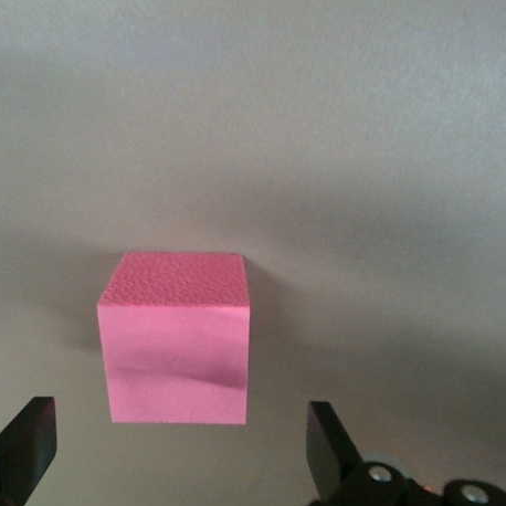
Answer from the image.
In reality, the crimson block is 60mm wide.
